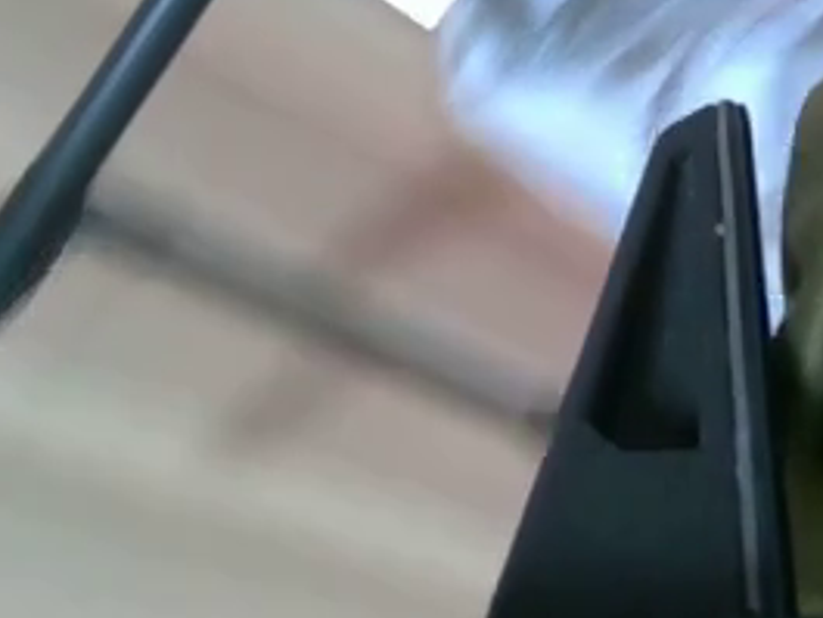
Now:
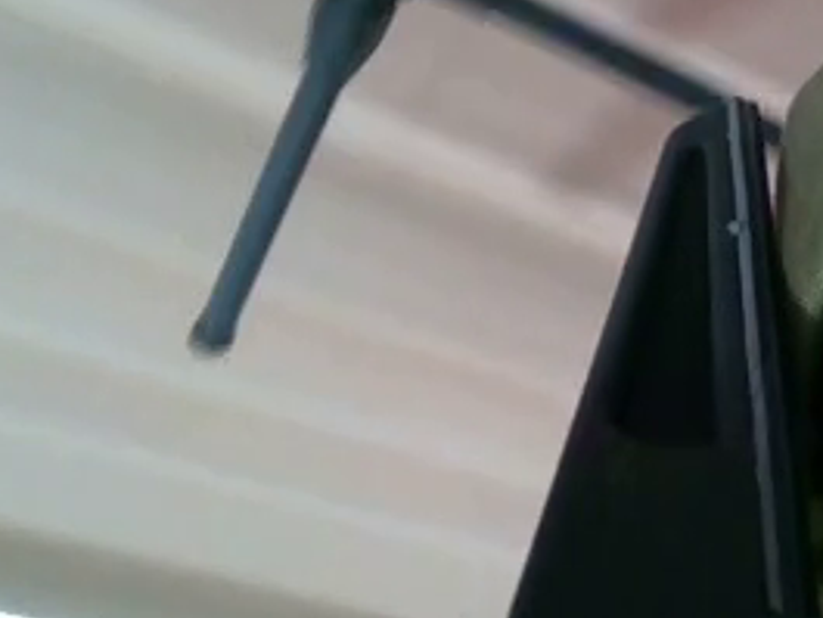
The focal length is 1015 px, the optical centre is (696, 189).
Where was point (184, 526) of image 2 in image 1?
out of view
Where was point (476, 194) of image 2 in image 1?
[116, 469]
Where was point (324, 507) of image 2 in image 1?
out of view
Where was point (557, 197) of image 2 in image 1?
[212, 466]
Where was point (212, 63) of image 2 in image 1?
out of view
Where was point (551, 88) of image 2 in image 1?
[211, 349]
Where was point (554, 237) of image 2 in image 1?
[207, 512]
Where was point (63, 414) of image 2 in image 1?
out of view
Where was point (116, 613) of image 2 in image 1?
out of view
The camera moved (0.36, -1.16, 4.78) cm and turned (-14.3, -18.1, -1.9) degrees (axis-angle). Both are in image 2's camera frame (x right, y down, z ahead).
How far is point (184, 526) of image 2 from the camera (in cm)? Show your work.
Match in image 1: out of view, so can't triangulate
Depth by eye ≈ 109.9 cm
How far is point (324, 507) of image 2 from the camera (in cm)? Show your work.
Match in image 1: out of view, so can't triangulate
Depth by eye ≈ 112.0 cm
